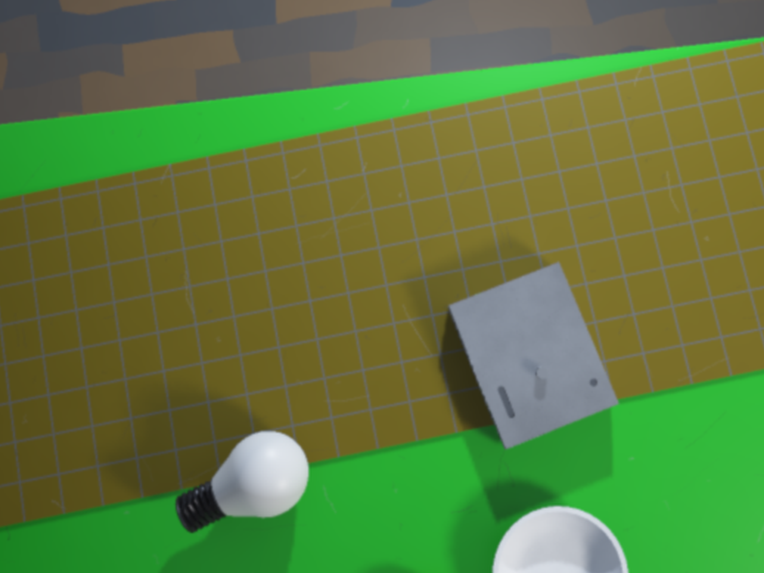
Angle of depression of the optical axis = 83 degrees
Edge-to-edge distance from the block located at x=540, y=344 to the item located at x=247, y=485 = 0.121 m
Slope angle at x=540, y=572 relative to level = 0 degrees
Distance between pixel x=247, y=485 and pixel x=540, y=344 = 0.203 m
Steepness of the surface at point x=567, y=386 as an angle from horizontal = 0 degrees
